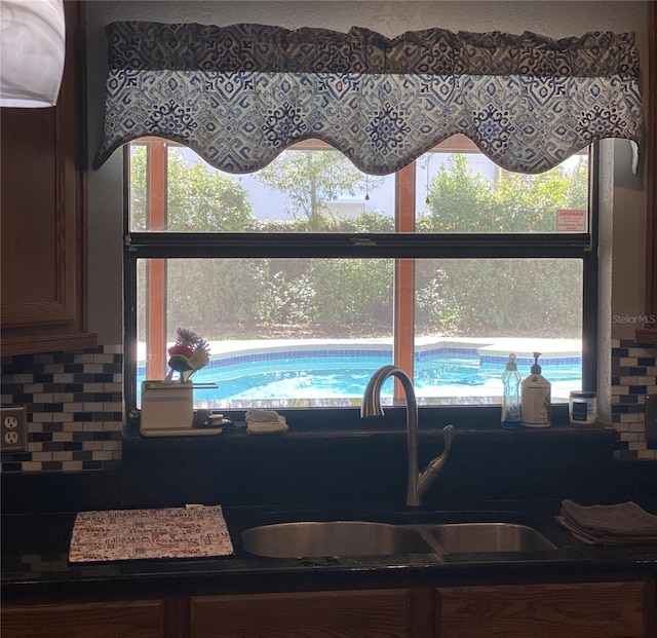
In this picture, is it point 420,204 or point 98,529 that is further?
point 420,204

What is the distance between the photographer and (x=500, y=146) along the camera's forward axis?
2514mm

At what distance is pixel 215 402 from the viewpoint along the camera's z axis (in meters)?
2.64

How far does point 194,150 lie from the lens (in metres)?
2.41

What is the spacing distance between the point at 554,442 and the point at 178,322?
45.2 inches

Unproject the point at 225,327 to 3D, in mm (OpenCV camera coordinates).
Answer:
(-302, 24, 2631)

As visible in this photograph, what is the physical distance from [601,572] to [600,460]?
0.59 meters

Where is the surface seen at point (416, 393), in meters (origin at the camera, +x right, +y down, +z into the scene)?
(0.26, 0.23, 2.72)

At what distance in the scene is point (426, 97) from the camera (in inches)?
98.3

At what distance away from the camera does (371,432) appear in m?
2.59

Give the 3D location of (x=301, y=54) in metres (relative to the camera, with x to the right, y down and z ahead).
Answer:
(-0.07, -0.72, 2.47)

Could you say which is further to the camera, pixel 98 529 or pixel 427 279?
pixel 427 279

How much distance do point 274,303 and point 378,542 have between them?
744 mm

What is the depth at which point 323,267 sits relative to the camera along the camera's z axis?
265cm

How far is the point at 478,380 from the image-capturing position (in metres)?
2.73

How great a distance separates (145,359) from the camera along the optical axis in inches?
103

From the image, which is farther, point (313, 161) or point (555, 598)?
point (313, 161)

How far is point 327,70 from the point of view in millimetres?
2467

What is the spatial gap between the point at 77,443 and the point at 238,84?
107cm

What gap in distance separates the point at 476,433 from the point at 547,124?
0.89 m

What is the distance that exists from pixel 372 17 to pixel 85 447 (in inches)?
56.6
